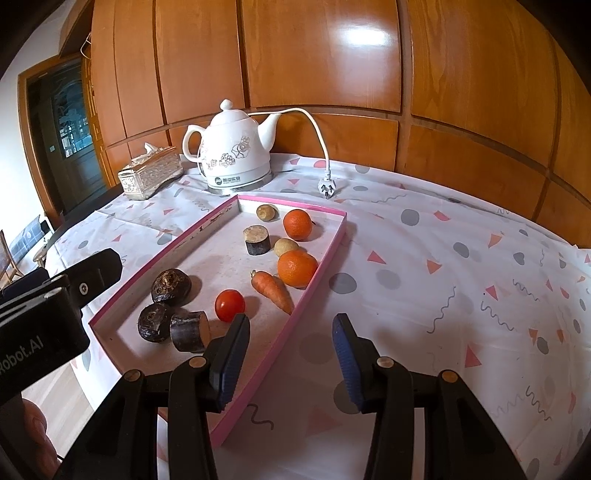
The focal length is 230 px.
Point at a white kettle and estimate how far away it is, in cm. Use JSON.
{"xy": [232, 157], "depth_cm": 39.5}
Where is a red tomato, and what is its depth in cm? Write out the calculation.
Location: (231, 304)
Endpoints: (216, 314), (242, 295)
Size in pixels = sqrt((242 - 216)^2 + (314 - 295)^2) = 32 px
True size ≈ 2.9 cm
Distance = focal length * true size / size in pixels = 230 * 2.9 / 32 = 20.8 cm
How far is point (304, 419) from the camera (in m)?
0.136
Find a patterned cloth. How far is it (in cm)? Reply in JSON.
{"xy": [450, 280], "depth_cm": 23.5}
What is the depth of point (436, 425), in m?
0.048
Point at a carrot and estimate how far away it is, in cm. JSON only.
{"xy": [263, 282], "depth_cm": 21.8}
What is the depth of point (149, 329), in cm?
17.2
